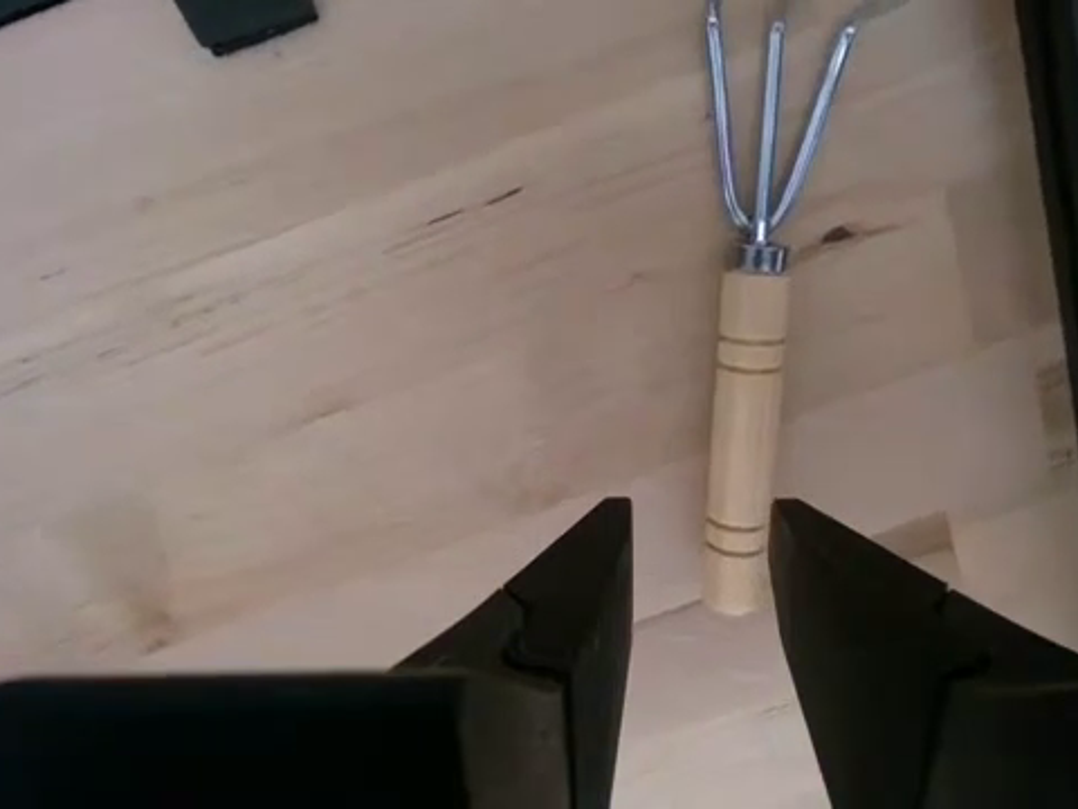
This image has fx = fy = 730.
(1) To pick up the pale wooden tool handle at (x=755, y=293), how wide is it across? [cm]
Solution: 1.6 cm.
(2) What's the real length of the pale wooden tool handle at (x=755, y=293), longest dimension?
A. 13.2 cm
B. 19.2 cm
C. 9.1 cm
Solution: C
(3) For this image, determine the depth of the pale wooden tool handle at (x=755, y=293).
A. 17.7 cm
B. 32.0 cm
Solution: A
